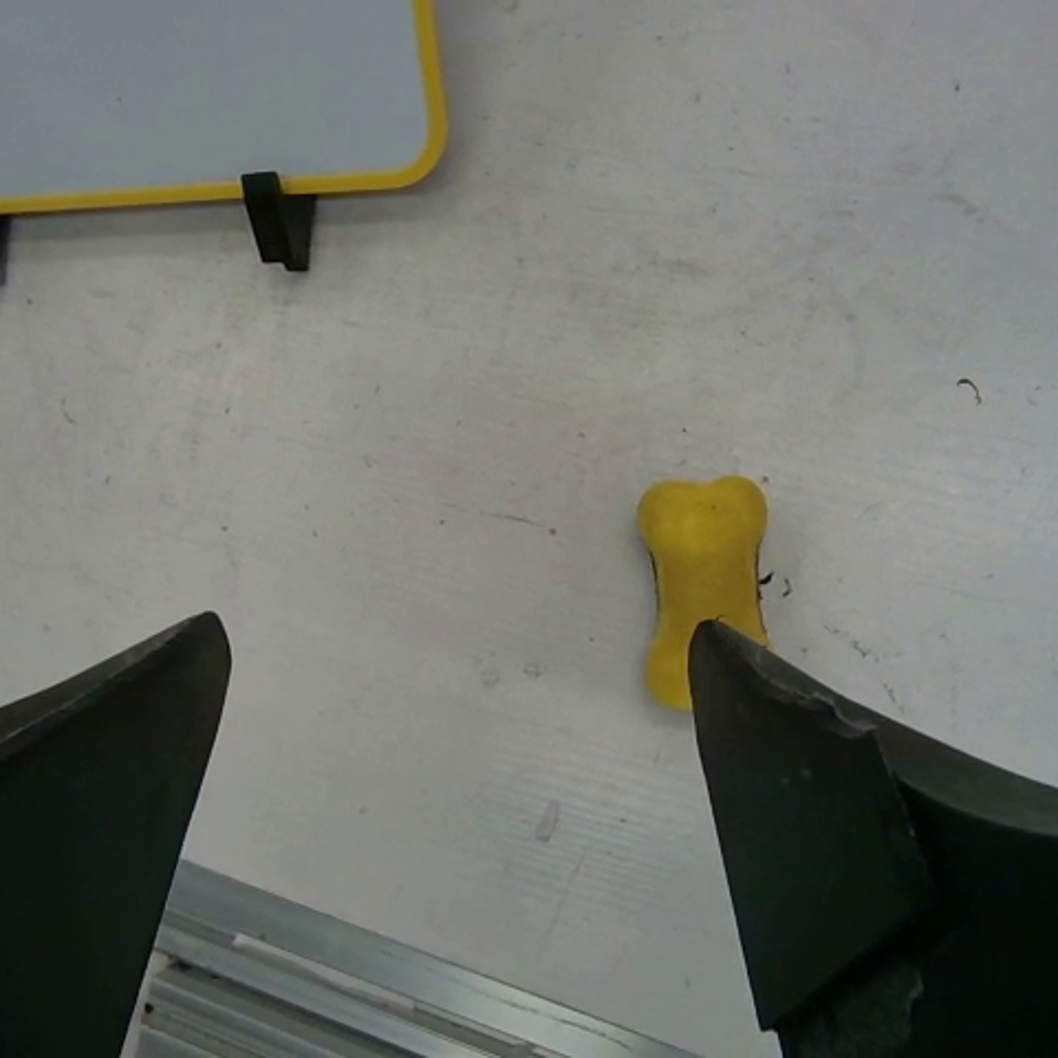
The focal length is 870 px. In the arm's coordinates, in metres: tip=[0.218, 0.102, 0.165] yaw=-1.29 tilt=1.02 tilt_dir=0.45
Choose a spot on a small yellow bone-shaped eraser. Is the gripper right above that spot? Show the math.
Small yellow bone-shaped eraser: pixel (699, 527)
Going straight down, the gripper lands at: (594, 638)
Error right in the picture ≈ 0.037 m
Error up in the picture ≈ 0.034 m
Picture right, in the arm's axes = (cos(yaw), sin(yaw)) = (cos(-1.29), sin(-1.29)) = (0.277, -0.961)
Picture up, in the arm's axes = (-sin(yaw), cos(yaw)) = (0.961, 0.277)
Move = error right × picture right + error up × picture up = 0.037 × (0.277, -0.961) + 0.034 × (0.961, 0.277) = (0.043, -0.026) m
Goal = tip + move = (0.218, 0.102) + (0.043, -0.026) = (0.261, 0.076) m
Length of the move = √(0.043² + (-0.026)²) = 0.050 m
Lined up (within 0.02 m)? 0.050 ≥ 0.02, so no
